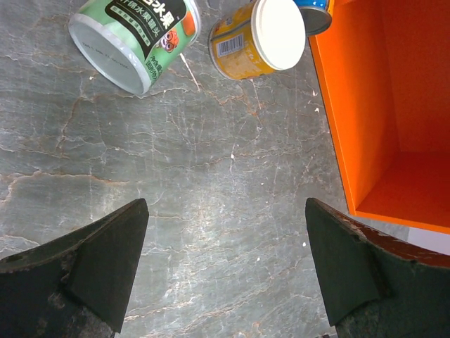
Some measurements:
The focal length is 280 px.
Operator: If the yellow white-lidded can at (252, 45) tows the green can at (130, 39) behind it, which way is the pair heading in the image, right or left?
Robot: right
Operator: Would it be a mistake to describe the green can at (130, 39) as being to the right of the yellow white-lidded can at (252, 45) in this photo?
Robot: yes
